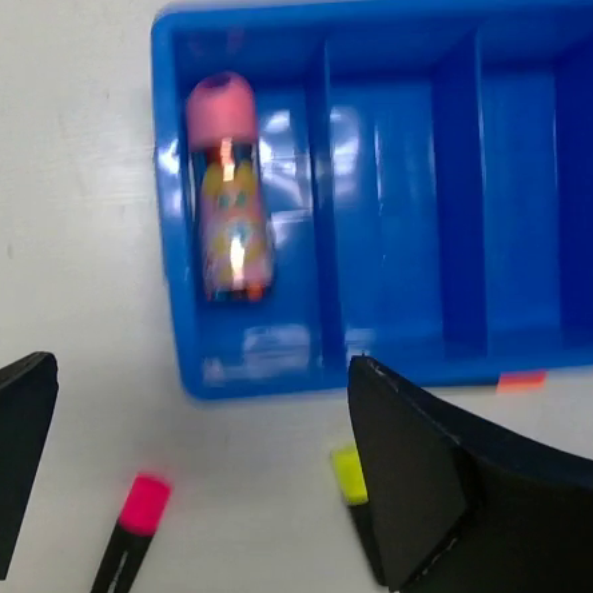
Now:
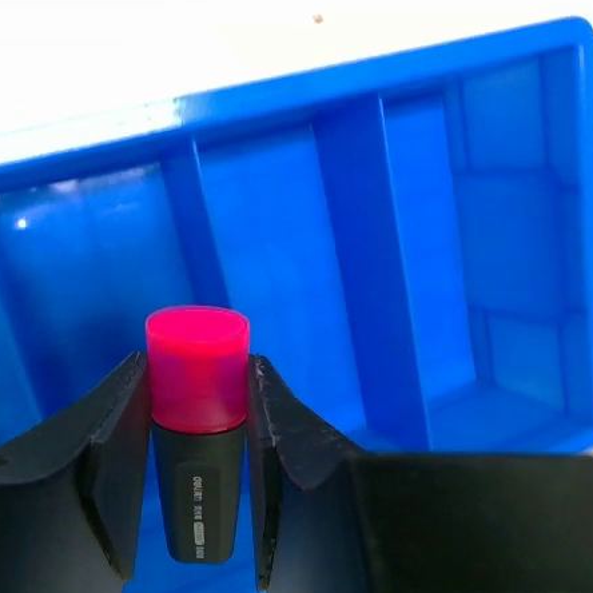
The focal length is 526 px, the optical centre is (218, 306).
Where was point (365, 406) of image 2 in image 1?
[565, 308]
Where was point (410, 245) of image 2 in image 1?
out of view
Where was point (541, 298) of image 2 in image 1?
out of view
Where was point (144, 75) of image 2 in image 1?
hidden
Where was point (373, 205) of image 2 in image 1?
out of view
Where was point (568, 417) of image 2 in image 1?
out of view
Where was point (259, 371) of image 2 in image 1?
on the gripper
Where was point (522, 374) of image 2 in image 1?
out of view
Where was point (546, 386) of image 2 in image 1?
out of view
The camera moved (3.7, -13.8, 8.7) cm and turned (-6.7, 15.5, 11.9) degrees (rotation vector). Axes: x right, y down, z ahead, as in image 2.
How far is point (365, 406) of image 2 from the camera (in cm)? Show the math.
Match in image 1: (565, 308)
Lens distortion: small
Corrected for the turn = (565, 308) rotated by (6.7, -15.5, -11.9) degrees = (380, 200)
Parallax in y = 200 - 406 = -206 px
Pixels from centre = 200 - 306 = -106 px
Depth = (focal length × move down - pixels from centre × move ahead) / parallax = (526 × (-13.8) - (-106) × 8.7) / (-206) = (-7258.8 - (-922.2)) / (-206) = -6336.6 / (-206) = 30.8 cm
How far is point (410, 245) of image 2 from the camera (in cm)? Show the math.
Match in image 1: out of view, so can't triangulate
Estimated depth ≈ 29.8 cm
